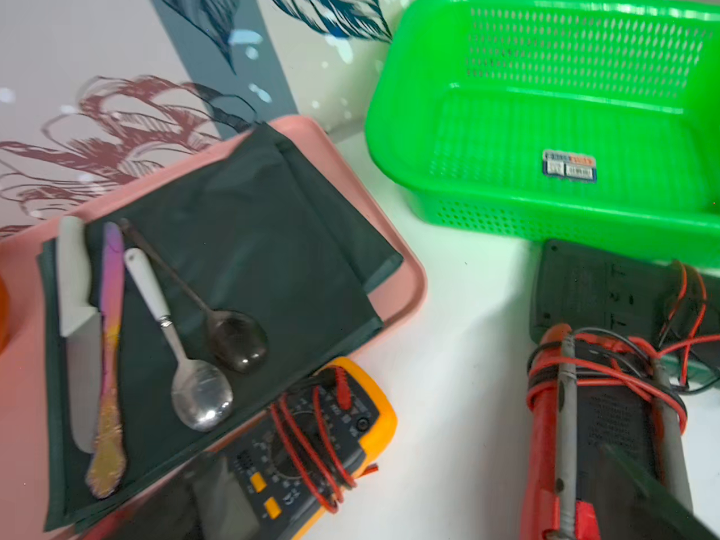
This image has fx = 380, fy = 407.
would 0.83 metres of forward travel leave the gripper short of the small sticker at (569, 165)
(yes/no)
No

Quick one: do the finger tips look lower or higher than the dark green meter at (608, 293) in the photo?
Lower

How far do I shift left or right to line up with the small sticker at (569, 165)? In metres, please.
Right by 0.168 metres

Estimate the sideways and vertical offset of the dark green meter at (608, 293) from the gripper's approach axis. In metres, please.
Right by 0.155 metres, down by 0.075 metres

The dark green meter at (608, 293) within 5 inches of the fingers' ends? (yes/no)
No

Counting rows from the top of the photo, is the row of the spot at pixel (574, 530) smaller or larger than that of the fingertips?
Larger

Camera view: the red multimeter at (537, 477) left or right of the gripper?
Right

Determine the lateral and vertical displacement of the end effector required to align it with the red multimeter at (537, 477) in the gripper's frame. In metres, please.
Right by 0.068 metres, down by 0.104 metres

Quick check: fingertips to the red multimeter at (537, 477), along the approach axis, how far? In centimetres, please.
6.7 centimetres

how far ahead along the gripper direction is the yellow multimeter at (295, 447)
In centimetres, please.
9.2 centimetres

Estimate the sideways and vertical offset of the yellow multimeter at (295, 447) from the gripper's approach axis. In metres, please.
Left by 0.068 metres, down by 0.114 metres

